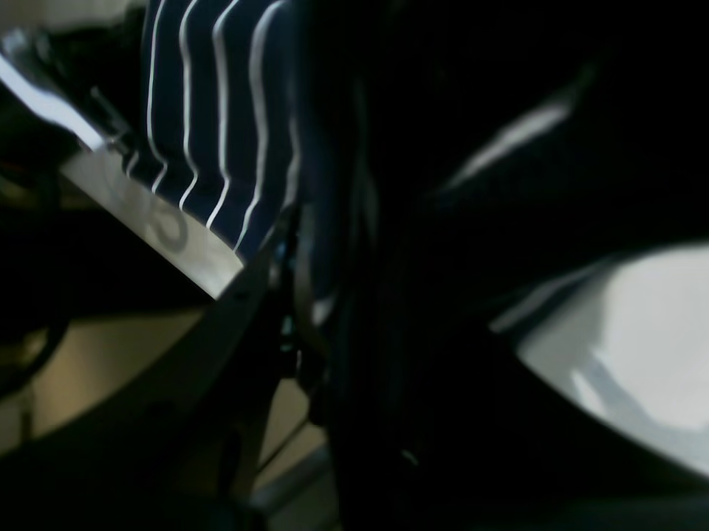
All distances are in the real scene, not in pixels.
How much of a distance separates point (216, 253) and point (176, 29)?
145 millimetres

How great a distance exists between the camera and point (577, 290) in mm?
152

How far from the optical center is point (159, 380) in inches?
2.41

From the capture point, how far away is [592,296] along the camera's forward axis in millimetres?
152

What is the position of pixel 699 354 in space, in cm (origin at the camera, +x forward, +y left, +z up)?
(14.6, -12.1, -3.1)

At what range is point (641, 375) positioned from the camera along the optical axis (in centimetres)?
15.7

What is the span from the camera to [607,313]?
156mm

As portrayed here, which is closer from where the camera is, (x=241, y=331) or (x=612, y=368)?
(x=241, y=331)

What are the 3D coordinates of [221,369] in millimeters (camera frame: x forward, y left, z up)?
(63, 21, -16)

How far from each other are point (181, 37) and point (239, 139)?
0.066 meters

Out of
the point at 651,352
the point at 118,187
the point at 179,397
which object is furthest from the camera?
the point at 118,187

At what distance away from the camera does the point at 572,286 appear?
0.152 meters

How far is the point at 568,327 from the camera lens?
0.518ft

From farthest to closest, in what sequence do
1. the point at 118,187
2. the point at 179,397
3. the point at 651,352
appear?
the point at 118,187, the point at 651,352, the point at 179,397

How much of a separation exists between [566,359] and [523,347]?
0.016m

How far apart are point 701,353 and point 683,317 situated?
1.4 centimetres

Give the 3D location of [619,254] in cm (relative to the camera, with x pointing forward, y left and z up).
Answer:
(14.4, -9.2, 0.4)

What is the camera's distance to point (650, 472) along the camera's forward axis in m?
0.048

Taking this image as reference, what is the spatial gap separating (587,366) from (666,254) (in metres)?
0.052

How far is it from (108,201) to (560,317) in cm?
39.4

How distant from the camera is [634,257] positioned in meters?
0.143

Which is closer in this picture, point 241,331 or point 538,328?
point 241,331

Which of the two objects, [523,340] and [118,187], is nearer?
[523,340]
